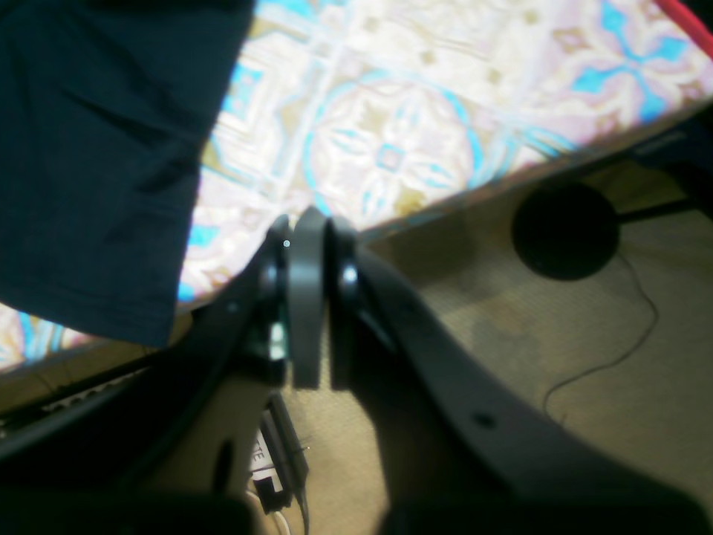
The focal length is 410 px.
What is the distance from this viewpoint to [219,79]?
0.203 metres

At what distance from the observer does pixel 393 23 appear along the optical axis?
0.683ft

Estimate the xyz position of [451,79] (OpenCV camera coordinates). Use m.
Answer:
(0.047, -0.094, 0.209)

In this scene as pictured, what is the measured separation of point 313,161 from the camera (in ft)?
0.673

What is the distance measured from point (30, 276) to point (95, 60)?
0.118 m

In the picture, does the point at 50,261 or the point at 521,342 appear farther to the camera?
the point at 521,342

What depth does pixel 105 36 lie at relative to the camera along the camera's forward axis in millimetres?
200

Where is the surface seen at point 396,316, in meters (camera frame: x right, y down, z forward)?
(0.007, 0.009, 0.077)

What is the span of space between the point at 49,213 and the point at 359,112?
170 millimetres

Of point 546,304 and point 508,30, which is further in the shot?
point 546,304

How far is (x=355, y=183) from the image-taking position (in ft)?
0.674

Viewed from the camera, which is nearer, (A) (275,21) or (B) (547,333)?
(A) (275,21)

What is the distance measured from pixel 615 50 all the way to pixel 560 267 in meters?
0.779

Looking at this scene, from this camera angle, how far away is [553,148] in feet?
0.688

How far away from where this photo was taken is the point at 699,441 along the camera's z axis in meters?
0.951

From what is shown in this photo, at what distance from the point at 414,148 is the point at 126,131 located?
5.84 inches

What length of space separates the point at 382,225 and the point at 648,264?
97.1 cm

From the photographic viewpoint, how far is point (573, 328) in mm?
941

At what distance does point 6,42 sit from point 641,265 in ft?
3.645

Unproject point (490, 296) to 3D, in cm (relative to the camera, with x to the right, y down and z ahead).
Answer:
(29.2, 6.5, 93.2)

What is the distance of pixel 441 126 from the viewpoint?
0.208 metres
